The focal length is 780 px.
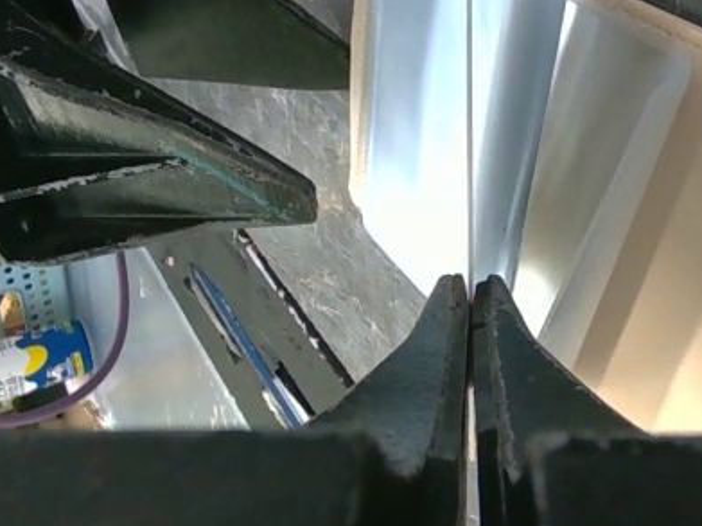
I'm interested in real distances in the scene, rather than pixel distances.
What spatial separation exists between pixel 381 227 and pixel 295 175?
0.145ft

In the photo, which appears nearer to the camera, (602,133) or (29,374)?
(602,133)

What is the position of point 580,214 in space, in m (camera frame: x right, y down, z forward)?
(0.051, -0.011, 0.168)

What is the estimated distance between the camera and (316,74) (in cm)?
25.0

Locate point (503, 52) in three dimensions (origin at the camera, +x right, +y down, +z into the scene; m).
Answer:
(0.033, -0.046, 0.164)

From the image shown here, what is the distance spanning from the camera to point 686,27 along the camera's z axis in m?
0.136

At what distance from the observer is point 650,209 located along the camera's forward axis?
5.98 inches

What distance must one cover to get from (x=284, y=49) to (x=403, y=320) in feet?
0.325

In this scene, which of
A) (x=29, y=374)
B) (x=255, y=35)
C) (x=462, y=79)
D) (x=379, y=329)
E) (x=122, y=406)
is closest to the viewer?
(x=462, y=79)

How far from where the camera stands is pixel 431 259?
0.216 metres

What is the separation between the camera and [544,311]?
0.603 feet

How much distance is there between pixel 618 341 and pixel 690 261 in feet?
0.096

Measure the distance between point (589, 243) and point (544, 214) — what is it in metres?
0.014

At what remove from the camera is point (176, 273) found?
49.3 cm

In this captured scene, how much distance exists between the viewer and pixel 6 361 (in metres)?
0.872

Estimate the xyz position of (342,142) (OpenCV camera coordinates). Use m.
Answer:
(-0.002, -0.043, 0.277)

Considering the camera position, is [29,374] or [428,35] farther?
[29,374]

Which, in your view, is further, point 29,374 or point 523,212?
point 29,374

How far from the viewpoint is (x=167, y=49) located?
25.8 cm

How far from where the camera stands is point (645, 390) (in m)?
0.165

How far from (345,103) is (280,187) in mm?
78

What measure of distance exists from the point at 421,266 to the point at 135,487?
0.191 metres

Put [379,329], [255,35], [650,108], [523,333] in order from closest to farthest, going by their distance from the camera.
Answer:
[523,333] → [650,108] → [255,35] → [379,329]
